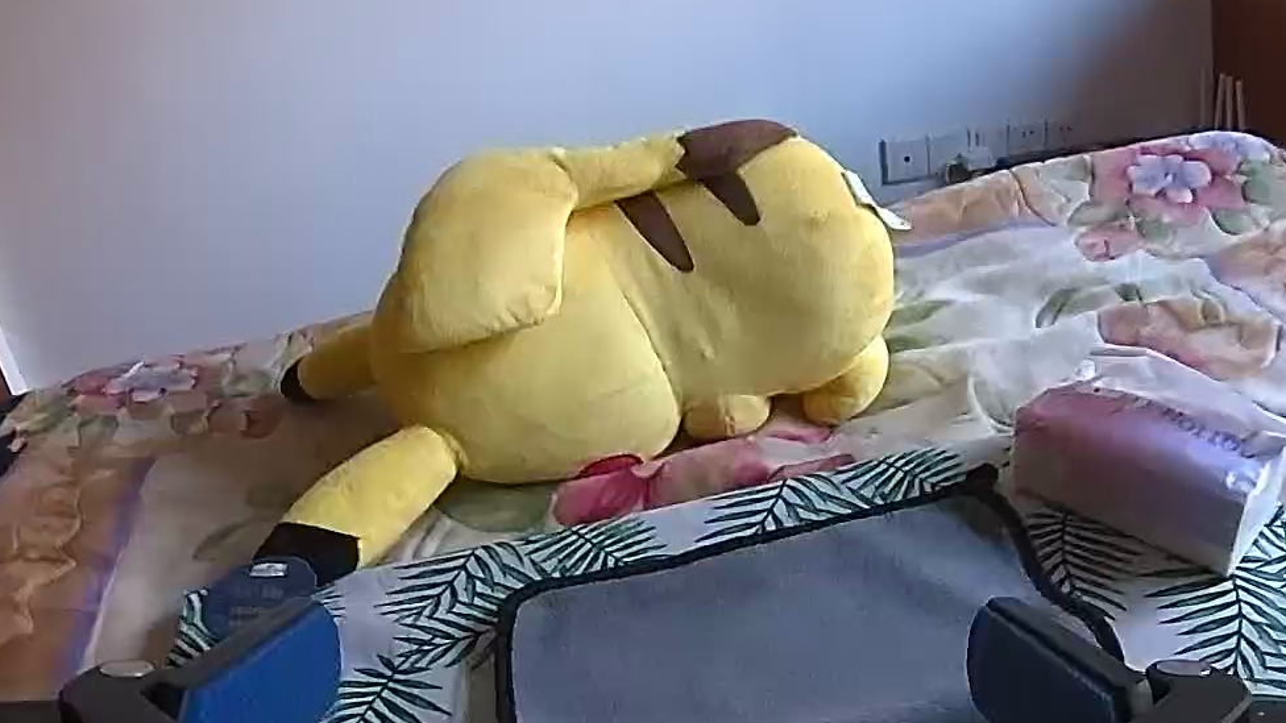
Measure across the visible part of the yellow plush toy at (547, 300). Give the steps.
True size: about 21.1 cm
Endpoints: (503, 152), (595, 460)
Apparent size = sqrt((595 - 503)^2 + (460 - 152)^2) = 321 px
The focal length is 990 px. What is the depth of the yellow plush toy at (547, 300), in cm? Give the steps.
Depth = focal length * true size / apparent size = 990 * 21.1 / 321 = 65.1 cm
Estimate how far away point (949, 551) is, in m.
0.494
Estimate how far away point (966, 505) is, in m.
0.527
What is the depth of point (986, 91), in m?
1.595
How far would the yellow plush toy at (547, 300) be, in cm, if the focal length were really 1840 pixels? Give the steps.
Depth = focal length * true size / apparent size = 1840 * 21.1 / 321 = 120.9 cm
